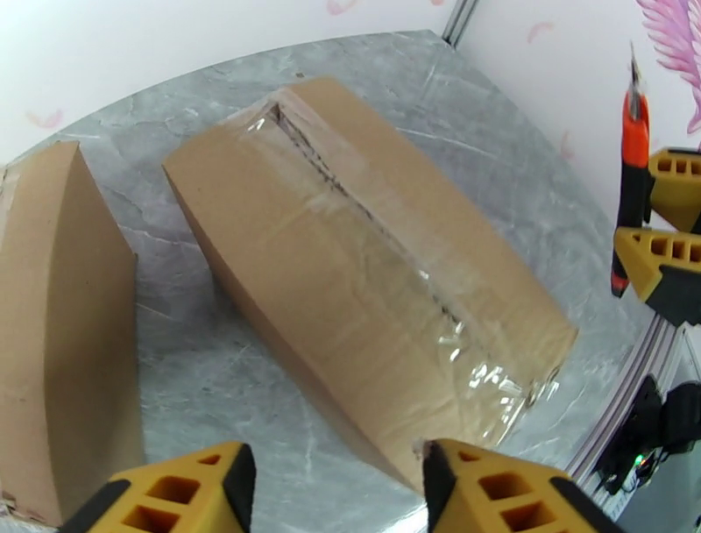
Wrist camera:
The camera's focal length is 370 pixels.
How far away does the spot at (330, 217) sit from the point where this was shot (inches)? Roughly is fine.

7 inches

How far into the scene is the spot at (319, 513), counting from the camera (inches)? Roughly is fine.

10 inches

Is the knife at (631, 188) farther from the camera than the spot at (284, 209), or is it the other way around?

the spot at (284, 209)

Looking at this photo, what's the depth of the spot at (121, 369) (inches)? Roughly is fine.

10 inches

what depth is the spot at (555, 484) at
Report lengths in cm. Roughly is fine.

6 centimetres

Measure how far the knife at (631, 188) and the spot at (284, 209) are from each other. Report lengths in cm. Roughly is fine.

17 centimetres

